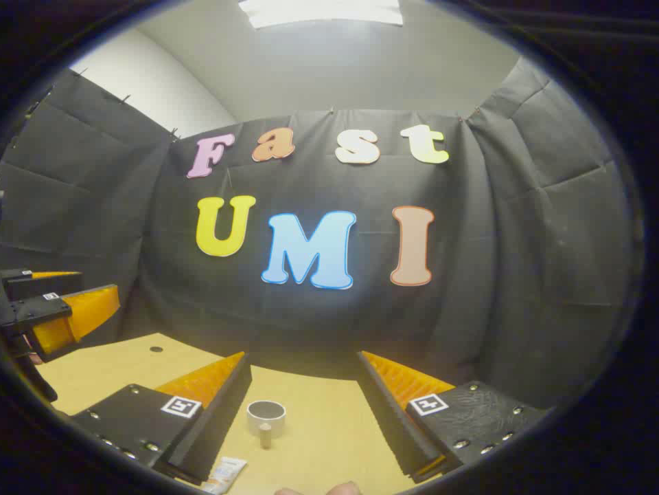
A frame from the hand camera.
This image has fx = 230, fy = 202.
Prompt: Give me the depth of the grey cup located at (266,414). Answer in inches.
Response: around 12.2 in

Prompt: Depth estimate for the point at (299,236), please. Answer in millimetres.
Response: around 802 mm

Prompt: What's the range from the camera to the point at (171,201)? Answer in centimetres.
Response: around 96.5 cm

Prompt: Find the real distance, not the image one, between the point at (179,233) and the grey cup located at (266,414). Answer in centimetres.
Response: around 97.7 cm

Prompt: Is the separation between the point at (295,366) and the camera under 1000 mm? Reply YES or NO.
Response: YES

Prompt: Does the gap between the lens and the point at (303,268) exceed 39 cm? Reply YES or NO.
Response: YES

